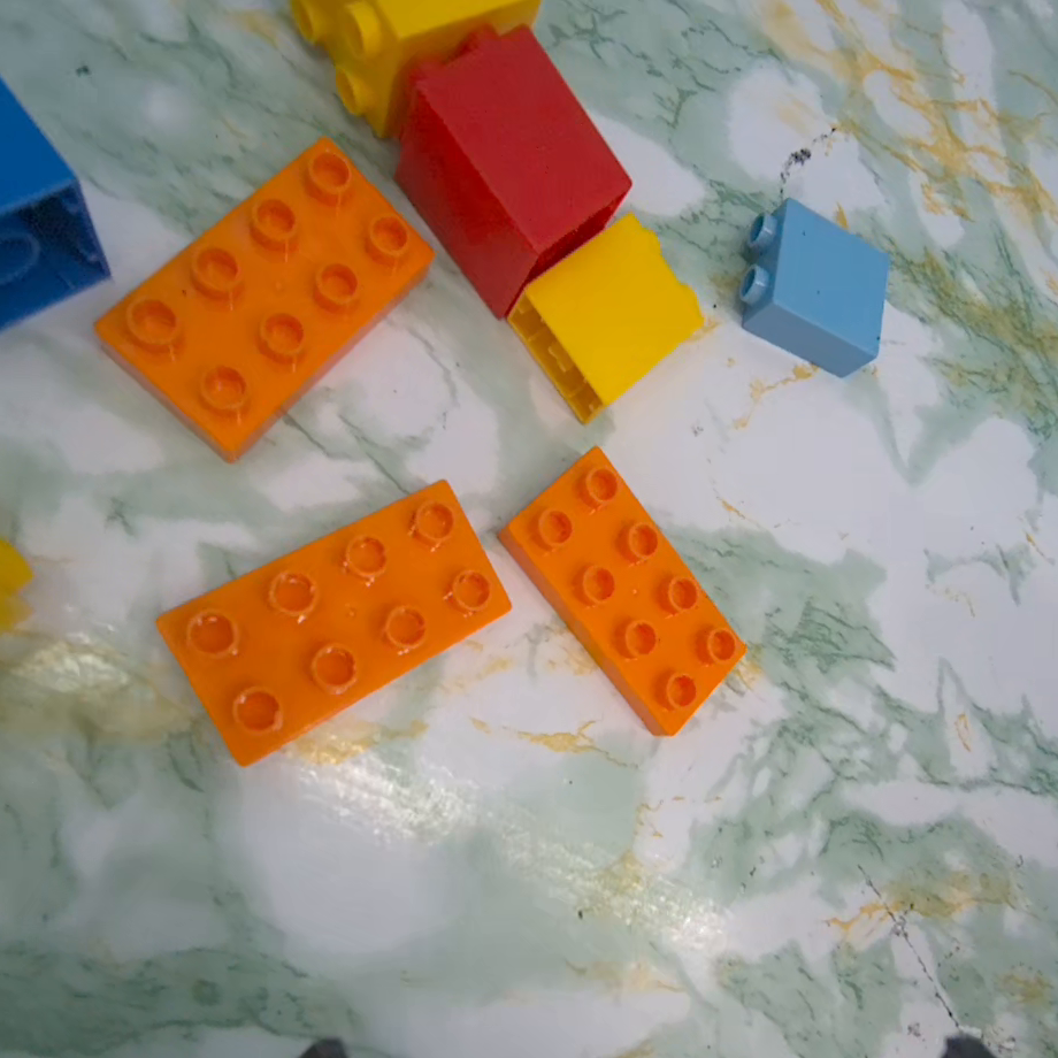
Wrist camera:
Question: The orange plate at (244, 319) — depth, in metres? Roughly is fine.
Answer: ~0.16 m

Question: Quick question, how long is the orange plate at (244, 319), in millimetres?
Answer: ~65 mm

